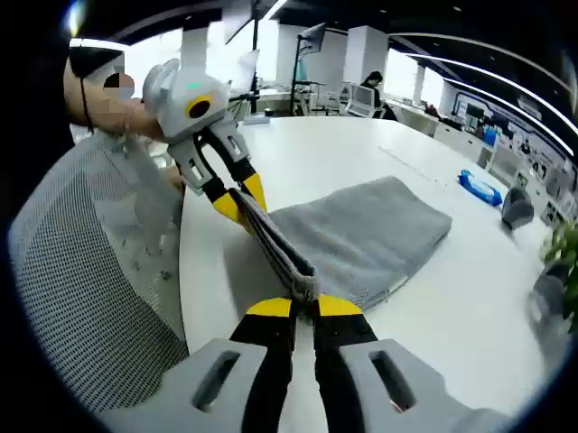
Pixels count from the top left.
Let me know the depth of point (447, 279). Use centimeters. The camera is 19.1 centimeters from point (447, 279).
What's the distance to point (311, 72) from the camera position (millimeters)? 3733 millimeters from the camera.
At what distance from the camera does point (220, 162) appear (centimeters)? Looks like 43.4 centimeters.
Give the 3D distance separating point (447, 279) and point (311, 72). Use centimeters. I'd say 493.8 centimeters.
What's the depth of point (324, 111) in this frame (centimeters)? Looks like 369.9 centimeters.
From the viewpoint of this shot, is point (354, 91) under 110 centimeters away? No.
